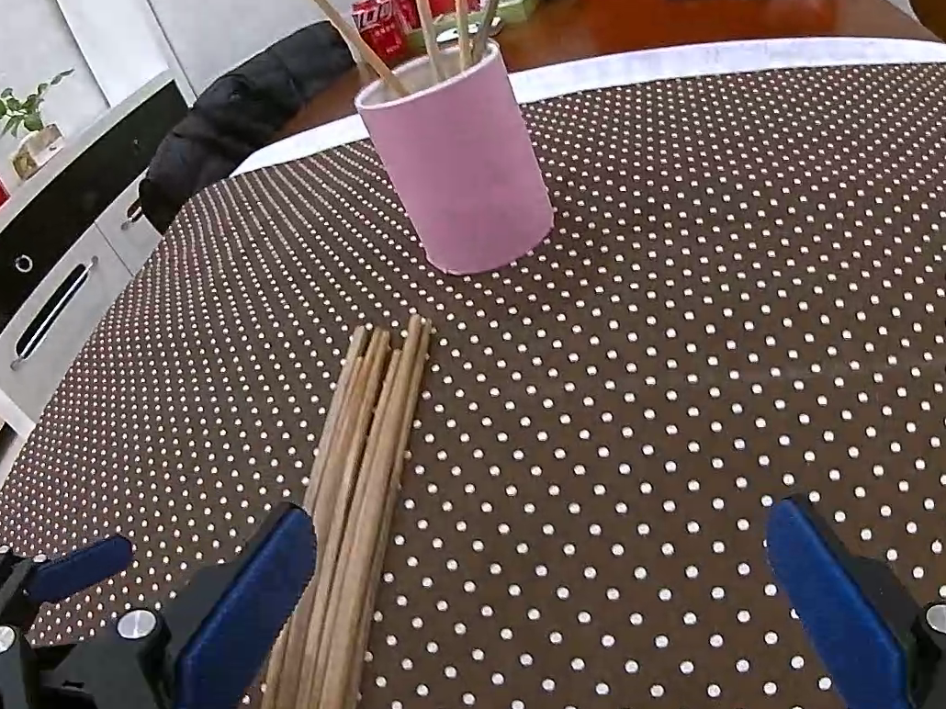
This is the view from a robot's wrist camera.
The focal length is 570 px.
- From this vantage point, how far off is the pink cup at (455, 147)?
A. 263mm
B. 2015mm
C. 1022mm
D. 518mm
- A
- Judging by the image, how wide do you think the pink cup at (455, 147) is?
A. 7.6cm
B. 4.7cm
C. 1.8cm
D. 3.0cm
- A
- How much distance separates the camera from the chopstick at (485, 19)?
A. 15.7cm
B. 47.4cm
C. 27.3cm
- C
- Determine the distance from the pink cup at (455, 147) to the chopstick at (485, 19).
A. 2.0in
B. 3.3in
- B
